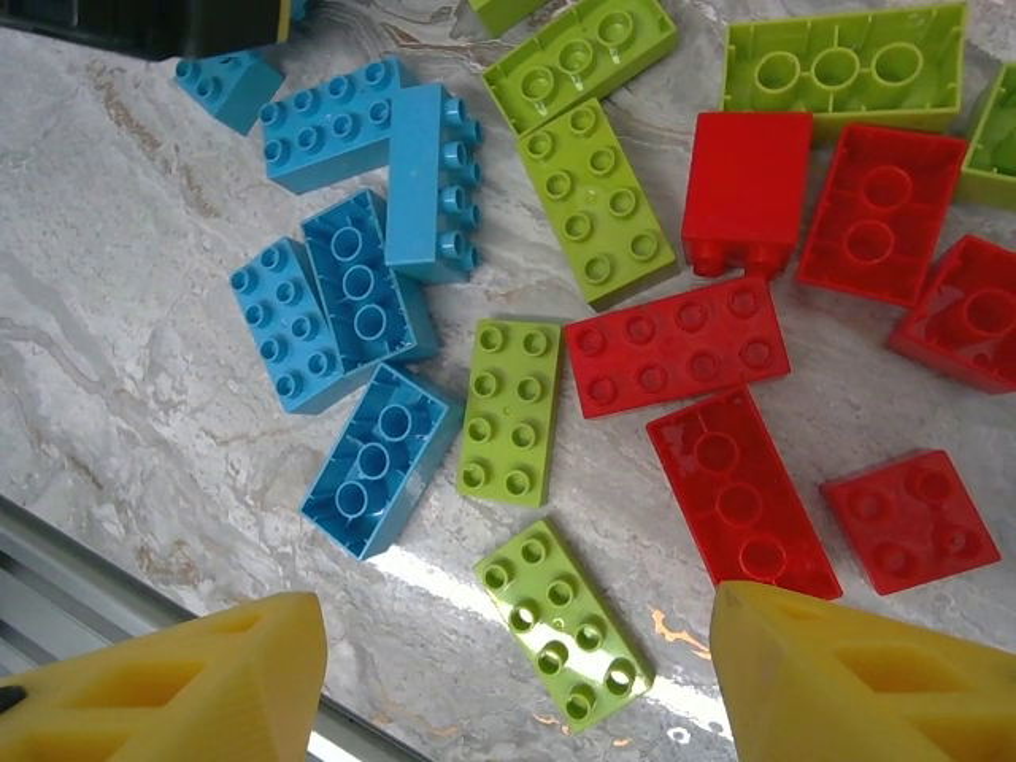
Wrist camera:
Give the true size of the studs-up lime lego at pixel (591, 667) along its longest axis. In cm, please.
approximately 6 centimetres
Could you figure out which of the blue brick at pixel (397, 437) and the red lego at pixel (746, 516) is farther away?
the blue brick
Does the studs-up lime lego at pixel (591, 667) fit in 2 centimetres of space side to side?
no
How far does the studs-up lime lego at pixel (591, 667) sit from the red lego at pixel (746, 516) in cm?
approximately 7 centimetres
